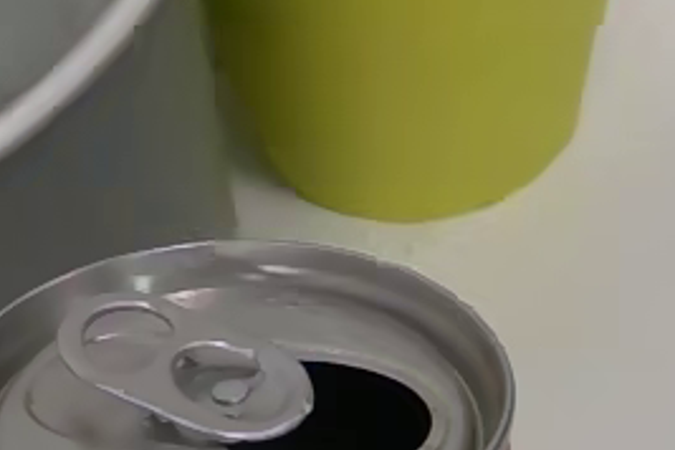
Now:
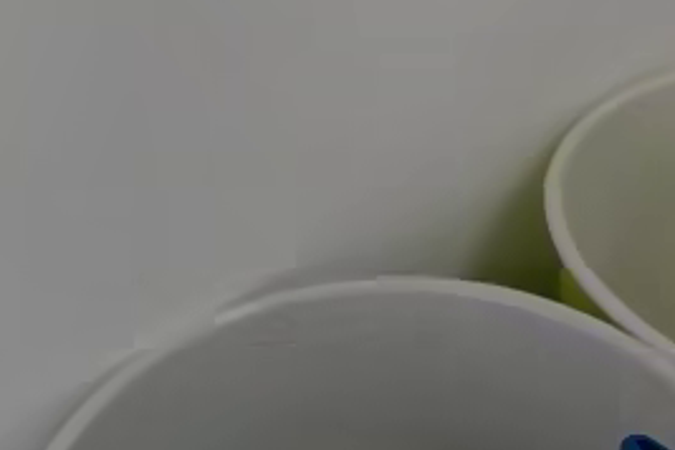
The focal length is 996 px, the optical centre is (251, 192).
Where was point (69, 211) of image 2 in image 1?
out of view
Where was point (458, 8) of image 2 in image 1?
out of view
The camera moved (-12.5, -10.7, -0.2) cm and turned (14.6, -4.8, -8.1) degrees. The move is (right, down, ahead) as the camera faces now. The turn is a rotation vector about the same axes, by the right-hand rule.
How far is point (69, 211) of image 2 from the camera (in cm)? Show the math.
Same point in image 1: out of view, so can't triangulate
Estimated depth ≈ 28.2 cm
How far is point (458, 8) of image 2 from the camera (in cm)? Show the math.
Same point in image 1: out of view, so can't triangulate
Estimated depth ≈ 33.9 cm
